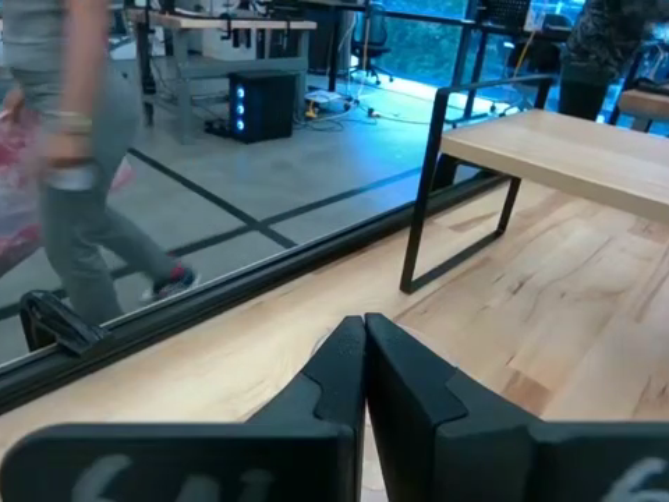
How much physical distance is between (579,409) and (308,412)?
12.85 inches

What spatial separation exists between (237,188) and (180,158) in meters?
0.635

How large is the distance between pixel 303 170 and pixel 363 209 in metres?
0.674

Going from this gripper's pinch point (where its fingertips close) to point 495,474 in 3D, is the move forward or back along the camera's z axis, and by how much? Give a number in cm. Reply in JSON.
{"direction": "back", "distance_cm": 6.7}

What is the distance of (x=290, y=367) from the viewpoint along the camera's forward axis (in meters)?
0.327

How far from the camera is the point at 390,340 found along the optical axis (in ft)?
0.289

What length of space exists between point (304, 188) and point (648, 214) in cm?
259.2

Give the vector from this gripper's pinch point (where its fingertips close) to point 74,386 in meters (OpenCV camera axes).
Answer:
(-0.180, 0.070, 0.182)

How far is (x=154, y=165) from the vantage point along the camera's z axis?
113.81 inches

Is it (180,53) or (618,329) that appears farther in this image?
(180,53)

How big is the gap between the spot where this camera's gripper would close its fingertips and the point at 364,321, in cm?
0.9

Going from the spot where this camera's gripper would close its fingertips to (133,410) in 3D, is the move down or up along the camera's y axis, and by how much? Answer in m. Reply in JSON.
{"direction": "down", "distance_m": 0.081}

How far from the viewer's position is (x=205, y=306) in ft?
1.204

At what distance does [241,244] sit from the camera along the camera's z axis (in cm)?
213.6

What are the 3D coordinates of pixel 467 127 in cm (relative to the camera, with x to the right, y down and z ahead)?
(11.0, -10.2, 37.8)

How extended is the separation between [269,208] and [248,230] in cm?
30.0

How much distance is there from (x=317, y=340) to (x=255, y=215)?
2.123 metres

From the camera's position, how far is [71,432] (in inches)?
1.35

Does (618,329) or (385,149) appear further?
(385,149)

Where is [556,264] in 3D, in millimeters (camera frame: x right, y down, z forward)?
(245, 15, 505)

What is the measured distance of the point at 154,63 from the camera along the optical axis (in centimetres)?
355.5

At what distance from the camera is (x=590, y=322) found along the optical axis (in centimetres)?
41.5

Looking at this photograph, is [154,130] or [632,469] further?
[154,130]

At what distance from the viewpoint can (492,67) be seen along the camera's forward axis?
15.748ft

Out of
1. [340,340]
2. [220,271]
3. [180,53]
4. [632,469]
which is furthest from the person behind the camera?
[180,53]

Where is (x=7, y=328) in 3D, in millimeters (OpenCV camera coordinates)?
(-1138, 269, 1517)

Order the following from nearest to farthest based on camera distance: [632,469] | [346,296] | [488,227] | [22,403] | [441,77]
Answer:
[632,469], [22,403], [346,296], [488,227], [441,77]
